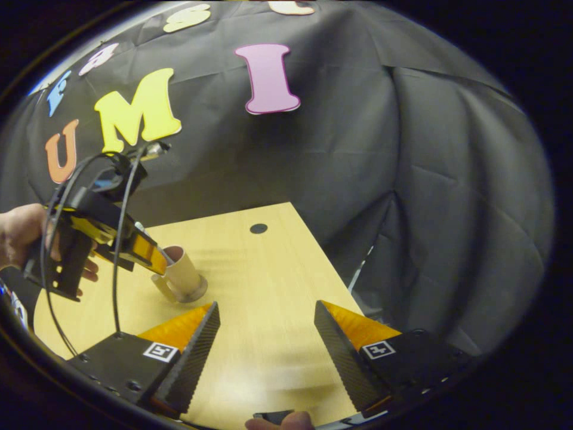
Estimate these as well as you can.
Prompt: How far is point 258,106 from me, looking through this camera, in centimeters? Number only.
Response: 48.5

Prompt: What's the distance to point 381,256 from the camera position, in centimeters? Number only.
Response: 80.7

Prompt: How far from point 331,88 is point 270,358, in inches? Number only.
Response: 31.2

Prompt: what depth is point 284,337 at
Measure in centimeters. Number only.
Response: 27.2

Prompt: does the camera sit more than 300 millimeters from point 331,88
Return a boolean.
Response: True

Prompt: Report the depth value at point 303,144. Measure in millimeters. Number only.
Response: 587

